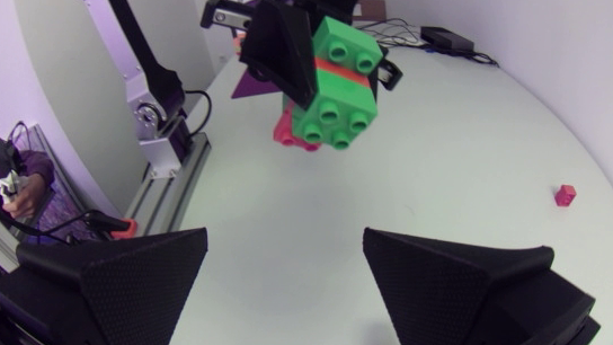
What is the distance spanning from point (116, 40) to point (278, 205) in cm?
31.8

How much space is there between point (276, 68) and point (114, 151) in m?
1.483

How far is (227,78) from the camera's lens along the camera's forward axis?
2.475ft

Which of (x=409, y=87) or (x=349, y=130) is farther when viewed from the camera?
(x=409, y=87)

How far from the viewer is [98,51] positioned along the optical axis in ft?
3.140

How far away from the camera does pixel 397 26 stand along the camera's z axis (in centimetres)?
110.3

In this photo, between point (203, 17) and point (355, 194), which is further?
point (355, 194)

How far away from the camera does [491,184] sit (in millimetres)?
317

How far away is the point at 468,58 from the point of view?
2.349 ft

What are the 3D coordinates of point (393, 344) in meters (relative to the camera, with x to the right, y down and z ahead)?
(0.086, 0.163, 0.194)

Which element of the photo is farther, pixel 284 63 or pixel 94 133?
pixel 94 133

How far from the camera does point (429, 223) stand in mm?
290

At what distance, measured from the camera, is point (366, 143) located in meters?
0.419

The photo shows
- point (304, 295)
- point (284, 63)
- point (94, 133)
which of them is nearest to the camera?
point (284, 63)

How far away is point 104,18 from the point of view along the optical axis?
207 mm

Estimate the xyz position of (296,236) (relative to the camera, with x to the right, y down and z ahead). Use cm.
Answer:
(-1.1, 7.7, 30.3)

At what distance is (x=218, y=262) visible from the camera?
11.15 inches

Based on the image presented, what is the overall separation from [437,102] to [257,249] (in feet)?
1.562

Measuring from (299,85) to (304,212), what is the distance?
233 millimetres

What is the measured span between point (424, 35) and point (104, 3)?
1.072m

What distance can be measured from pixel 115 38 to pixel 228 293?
1.141ft

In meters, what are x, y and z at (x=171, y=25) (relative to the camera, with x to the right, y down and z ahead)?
(-1.122, -1.254, 1.698)

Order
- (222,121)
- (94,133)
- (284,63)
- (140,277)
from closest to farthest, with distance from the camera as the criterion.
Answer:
(140,277), (284,63), (222,121), (94,133)
